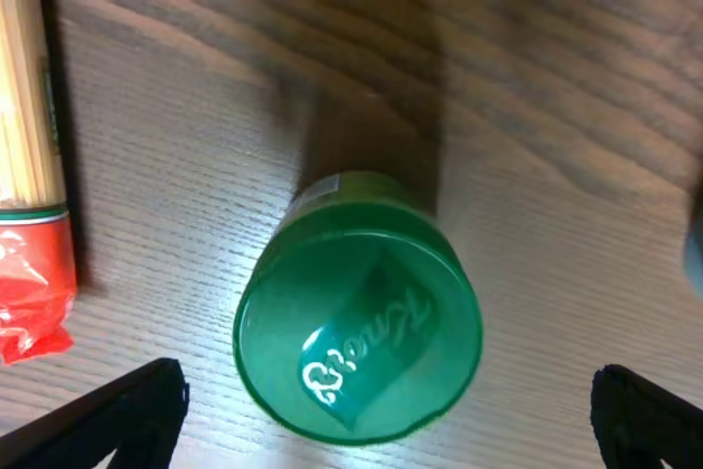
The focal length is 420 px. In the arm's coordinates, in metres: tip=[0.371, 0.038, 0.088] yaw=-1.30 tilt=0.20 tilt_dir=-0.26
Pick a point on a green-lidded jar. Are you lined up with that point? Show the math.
Green-lidded jar: at (357, 338)
Going straight down, the gripper lands at: (378, 345)
Error right in the picture ≈ -0.006 m
Error up in the picture ≈ 0.003 m
Picture right, in the arm's axes = (cos(yaw), sin(yaw)) = (cos(-1.30), sin(-1.30)) = (0.267, -0.964)
Picture up, in the arm's axes = (-sin(yaw), cos(yaw)) = (0.964, 0.267)
Move = error right * picture right + error up * picture up = -0.006 * (0.267, -0.964) + 0.003 * (0.964, 0.267) = (0.001, 0.007) m
New position = tip + move = (0.371, 0.038) + (0.001, 0.007) = (0.372, 0.045) m
Distance to move = sqrt(0.001^2 + 0.007^2) = 0.007 m
Lined up (within 0.02 m)? 0.007 < 0.02, so yes
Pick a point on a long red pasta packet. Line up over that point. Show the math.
Long red pasta packet: at (22, 269)
Going straight down, the gripper lands at: (378, 345)
Error right in the picture ≈ -0.128 m
Error up in the picture ≈ 0.002 m
Picture right, in the arm's axes = (cos(yaw), sin(yaw)) = (cos(-1.30), sin(-1.30)) = (0.267, -0.964)
Picture up, in the arm's axes = (-sin(yaw), cos(yaw)) = (0.964, 0.267)
Move = error right * picture right + error up * picture up = -0.128 * (0.267, -0.964) + 0.002 * (0.964, 0.267) = (-0.032, 0.124) m
New position = tip + move = (0.371, 0.038) + (-0.032, 0.124) = (0.339, 0.162) m
Distance to move = sqrt((-0.032)^2 + 0.124^2) = 0.128 m
Already lined up (within 0.02 m)? 0.128 >= 0.02, so no
